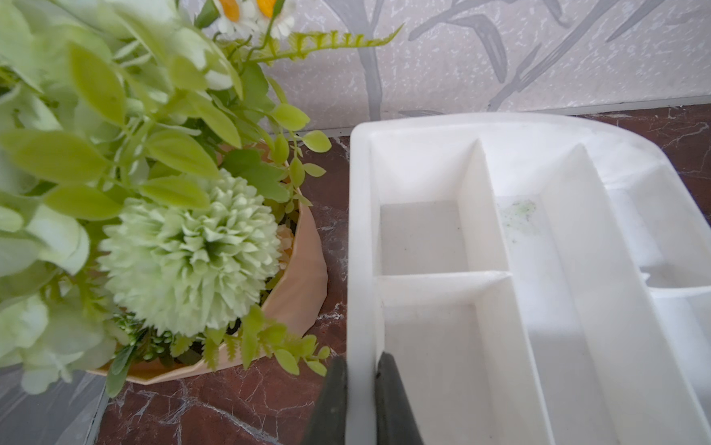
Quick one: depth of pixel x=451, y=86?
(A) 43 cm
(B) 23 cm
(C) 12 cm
A

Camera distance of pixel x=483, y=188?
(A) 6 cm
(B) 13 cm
B

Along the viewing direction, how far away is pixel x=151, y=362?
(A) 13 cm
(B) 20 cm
B

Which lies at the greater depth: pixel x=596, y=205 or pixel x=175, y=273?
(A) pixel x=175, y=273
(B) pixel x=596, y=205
B

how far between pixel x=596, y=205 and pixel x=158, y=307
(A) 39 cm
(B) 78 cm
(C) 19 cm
C

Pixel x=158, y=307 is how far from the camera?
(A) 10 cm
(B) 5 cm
A

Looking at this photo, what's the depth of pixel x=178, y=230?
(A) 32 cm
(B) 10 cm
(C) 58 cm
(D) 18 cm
B

